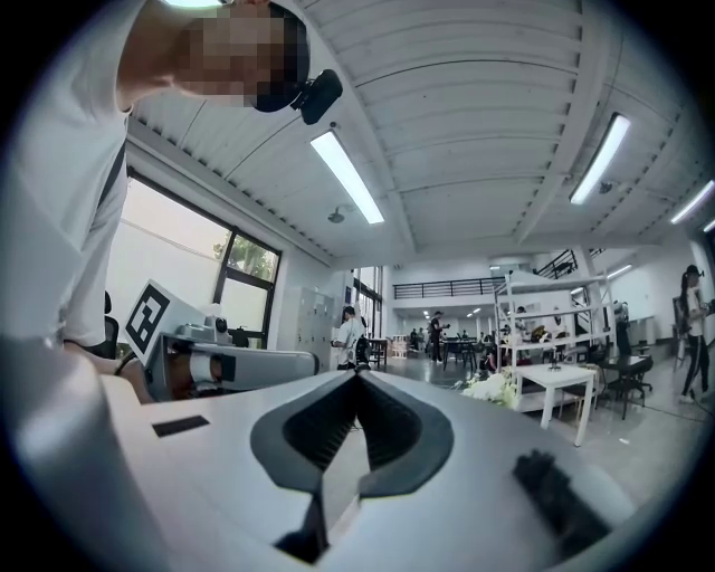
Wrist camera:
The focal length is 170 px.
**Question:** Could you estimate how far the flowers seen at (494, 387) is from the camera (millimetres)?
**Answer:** 347

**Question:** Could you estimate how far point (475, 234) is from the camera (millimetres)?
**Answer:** 2568

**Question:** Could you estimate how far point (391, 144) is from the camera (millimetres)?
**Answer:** 1325

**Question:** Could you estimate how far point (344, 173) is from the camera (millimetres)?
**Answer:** 1326

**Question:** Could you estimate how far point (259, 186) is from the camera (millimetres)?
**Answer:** 1823

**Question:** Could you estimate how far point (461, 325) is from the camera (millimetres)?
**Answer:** 5026

